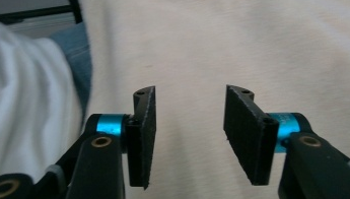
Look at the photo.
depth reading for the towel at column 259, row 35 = 0.217 metres
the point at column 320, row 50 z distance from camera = 0.204 metres
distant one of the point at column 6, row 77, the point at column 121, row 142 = the point at column 6, row 77
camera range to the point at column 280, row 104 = 0.170 metres
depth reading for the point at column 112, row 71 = 0.192 metres
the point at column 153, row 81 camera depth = 0.184 metres
